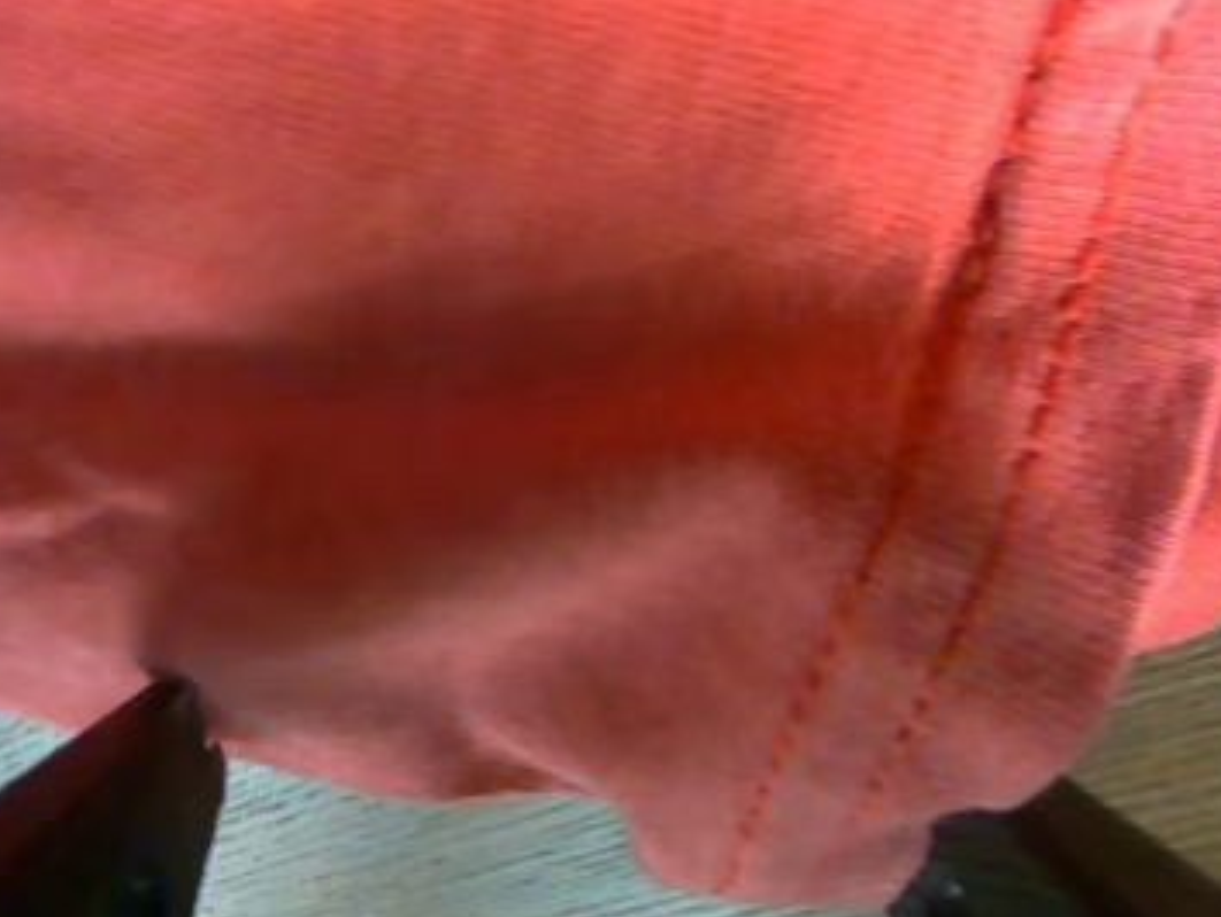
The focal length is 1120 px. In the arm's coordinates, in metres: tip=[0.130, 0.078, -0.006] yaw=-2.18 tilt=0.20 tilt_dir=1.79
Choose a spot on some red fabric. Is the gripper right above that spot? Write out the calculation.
Red fabric: at (539, 236)
Spot straight below the gripper: (539, 745)
Gap right in the image ≈ -0.001 m
Gap up in the image ≈ 0.047 m
Image right, in the arm's axes = (cos(yaw), sin(yaw)) = (cos(-2.18), sin(-2.18)) = (-0.572, -0.820)
Image up, in the arm's axes = (-sin(yaw), cos(yaw)) = (0.820, -0.572)
Move = gap right × image right + gap up × image up = -0.001 × (-0.572, -0.820) + 0.047 × (0.820, -0.572) = (0.039, -0.026) m
Goal = tip + move = (0.130, 0.078) + (0.039, -0.026) = (0.169, 0.052) m
Length of the move = √(0.039² + (-0.026)²) = 0.047 m
Lined up (within 0.02 m)? 0.047 ≥ 0.02, so no
